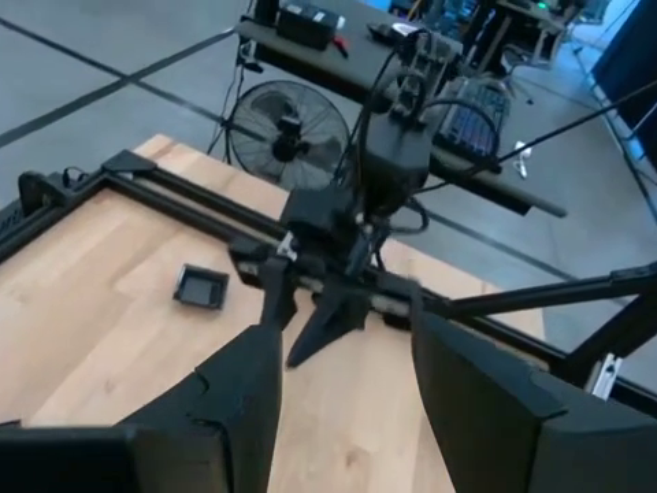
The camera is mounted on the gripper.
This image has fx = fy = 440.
distance from camera to the surface at column 115, row 163 - 25.9 inches
farther item, the surface at column 122, row 215 vs the surface at column 129, row 19 - the surface at column 129, row 19
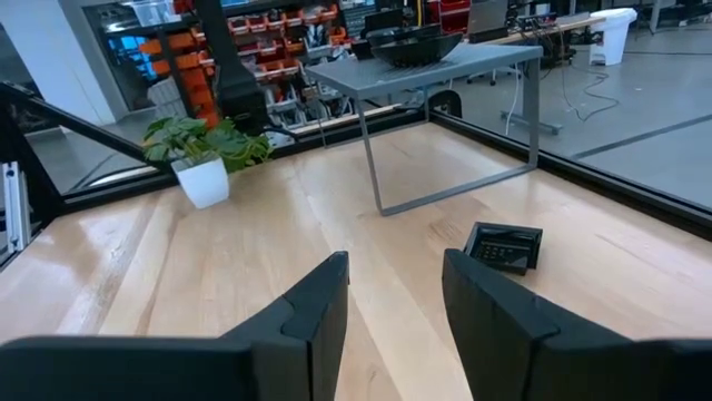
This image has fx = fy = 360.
distance from camera to the surface at column 89, row 19 - 158.6 inches
farther item, the surface at column 149, row 25 vs the surface at column 527, row 166 - the surface at column 149, row 25
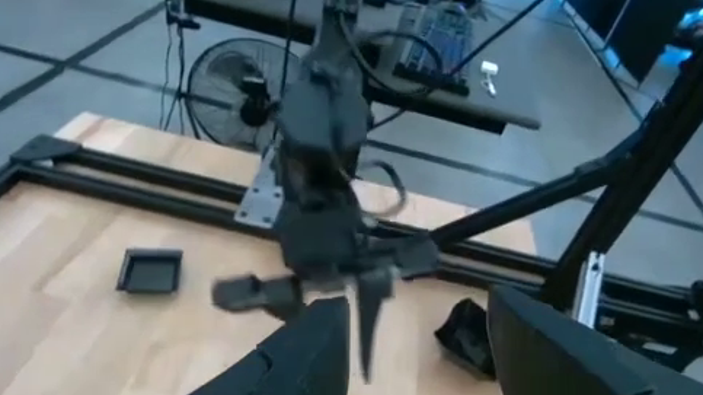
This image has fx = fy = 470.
distance from camera to the surface at column 568, row 142 - 118.3 inches
farther item, the surface at column 235, row 59 vs the surface at column 472, row 175 - the surface at column 472, row 175
